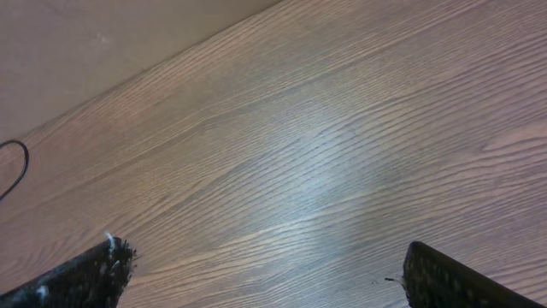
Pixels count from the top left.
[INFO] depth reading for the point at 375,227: 16.7 inches
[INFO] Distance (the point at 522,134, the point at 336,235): 12.0 inches
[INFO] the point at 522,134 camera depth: 15.5 inches
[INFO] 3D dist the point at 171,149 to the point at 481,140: 20.1 inches
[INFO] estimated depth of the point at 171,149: 20.5 inches
